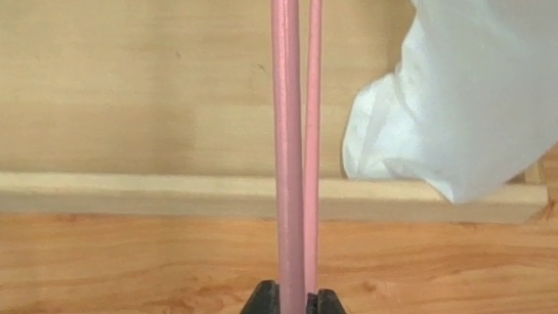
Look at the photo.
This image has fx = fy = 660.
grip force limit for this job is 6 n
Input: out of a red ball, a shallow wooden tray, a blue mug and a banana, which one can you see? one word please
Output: tray
Input: From the point at pixel [548, 28], how far is the spot at pixel [36, 130] in centimetres? Format: JSON
Output: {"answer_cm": 40.6}
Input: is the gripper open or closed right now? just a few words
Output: looks closed, or nearly so
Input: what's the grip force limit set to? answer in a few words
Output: 6 n
Input: What's the distance from my viewpoint to the spot at pixel [455, 287] in centimetres? Format: JSON
Output: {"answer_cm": 51.3}
Input: Which is more close to camera, the point at pixel [548, 28] or the spot at pixel [439, 301]? Format: JSON
Output: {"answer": "point at pixel [548, 28]"}
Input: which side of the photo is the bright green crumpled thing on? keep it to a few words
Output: it's white, on the right
